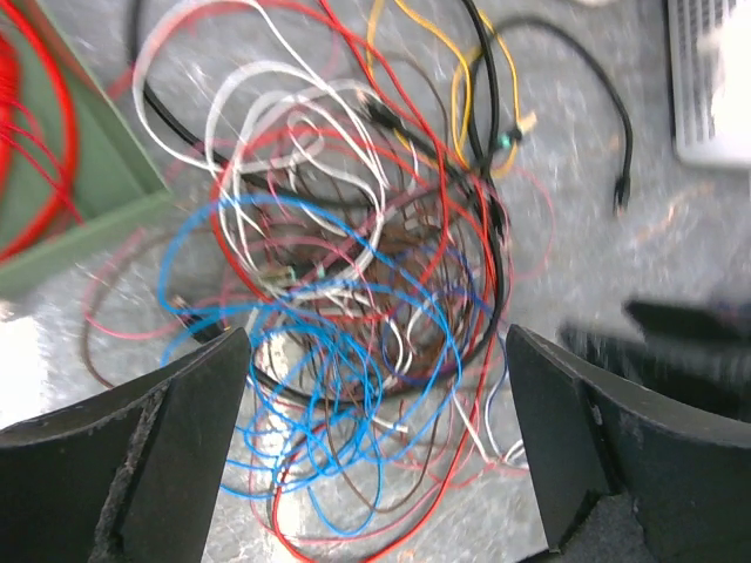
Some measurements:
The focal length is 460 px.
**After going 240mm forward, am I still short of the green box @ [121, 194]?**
No

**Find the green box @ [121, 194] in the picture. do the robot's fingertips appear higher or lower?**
Lower

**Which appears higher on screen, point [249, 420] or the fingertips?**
The fingertips

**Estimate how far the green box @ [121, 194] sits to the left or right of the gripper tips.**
5.6in to the left

